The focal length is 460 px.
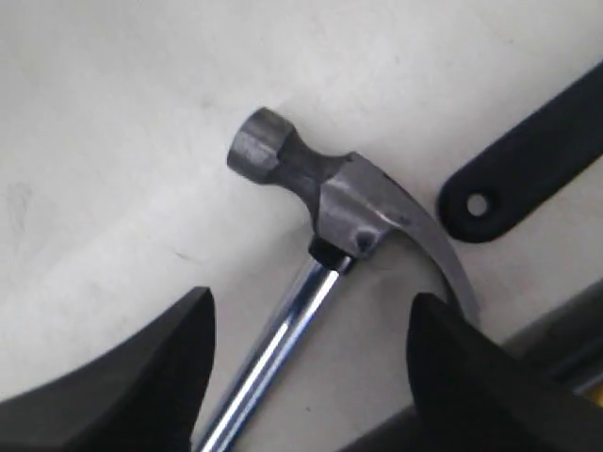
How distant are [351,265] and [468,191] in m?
0.04

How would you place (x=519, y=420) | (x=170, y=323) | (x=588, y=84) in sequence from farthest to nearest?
(x=588, y=84) → (x=170, y=323) → (x=519, y=420)

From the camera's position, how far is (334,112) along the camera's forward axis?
0.15 metres

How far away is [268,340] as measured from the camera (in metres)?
0.16

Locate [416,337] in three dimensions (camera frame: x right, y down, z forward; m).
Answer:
(0.027, 0.031, 0.110)

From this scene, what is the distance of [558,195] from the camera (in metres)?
0.15

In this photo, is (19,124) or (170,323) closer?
(170,323)

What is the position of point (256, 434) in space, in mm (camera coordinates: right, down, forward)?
(-16, 81, 166)

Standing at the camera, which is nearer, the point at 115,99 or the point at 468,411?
the point at 468,411

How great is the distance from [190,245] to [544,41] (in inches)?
5.25

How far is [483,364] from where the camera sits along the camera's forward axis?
0.08 m

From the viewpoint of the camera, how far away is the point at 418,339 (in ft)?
0.36

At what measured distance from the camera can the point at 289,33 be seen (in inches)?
6.03

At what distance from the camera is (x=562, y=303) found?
0.15 m

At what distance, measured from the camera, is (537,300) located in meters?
0.15

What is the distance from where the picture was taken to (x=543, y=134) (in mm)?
145

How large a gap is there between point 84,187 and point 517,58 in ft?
0.49

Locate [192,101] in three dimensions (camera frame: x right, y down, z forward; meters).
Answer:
(-0.036, -0.035, 0.157)

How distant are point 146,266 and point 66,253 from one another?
29 millimetres

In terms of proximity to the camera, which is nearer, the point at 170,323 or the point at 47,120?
the point at 170,323

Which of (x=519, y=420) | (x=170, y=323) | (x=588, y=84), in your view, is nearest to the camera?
(x=519, y=420)

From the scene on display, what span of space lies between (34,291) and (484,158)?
0.529ft
